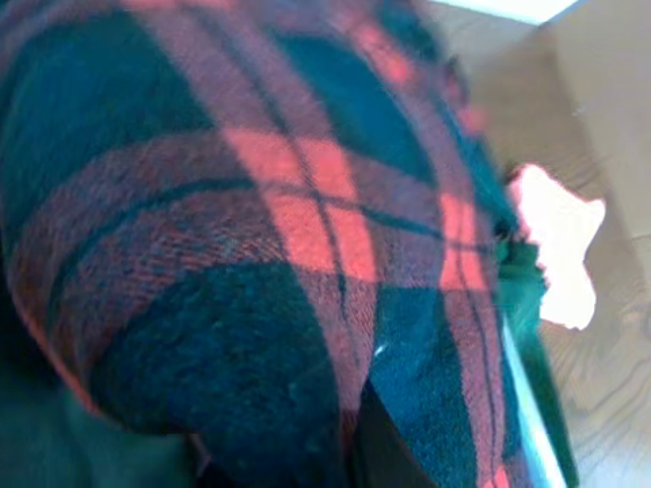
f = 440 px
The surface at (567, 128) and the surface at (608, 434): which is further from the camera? The surface at (567, 128).
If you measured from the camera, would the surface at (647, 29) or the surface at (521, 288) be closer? The surface at (521, 288).
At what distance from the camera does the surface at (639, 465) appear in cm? 59.7 centimeters.
